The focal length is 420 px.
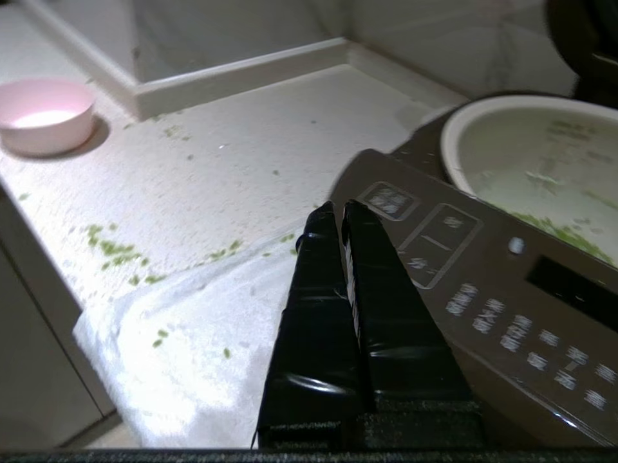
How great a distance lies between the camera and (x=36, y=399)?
76.2 cm

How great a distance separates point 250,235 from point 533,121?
280mm

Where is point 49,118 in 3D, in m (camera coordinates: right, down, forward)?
(-0.329, -0.144, 0.522)

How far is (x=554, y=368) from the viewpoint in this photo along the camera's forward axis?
13.2 centimetres

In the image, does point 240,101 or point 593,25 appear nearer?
point 593,25

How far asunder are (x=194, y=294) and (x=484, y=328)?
0.271 metres

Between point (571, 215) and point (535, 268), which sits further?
point (571, 215)

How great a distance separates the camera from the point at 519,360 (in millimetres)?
134

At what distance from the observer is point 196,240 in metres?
0.412

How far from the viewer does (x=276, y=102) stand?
63.1cm

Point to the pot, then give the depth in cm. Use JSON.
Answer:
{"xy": [593, 160], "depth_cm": 36.0}

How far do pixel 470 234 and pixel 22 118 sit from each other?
22.00 inches

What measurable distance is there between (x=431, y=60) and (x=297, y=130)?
27.1 cm

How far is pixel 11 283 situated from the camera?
0.594 metres

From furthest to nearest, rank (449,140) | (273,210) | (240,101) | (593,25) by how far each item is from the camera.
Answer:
(240,101), (273,210), (593,25), (449,140)

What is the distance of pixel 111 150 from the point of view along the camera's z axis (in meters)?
0.498

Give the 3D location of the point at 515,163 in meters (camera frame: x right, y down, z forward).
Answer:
(0.188, -0.062, 0.373)

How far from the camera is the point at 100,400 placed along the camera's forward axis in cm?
90.2
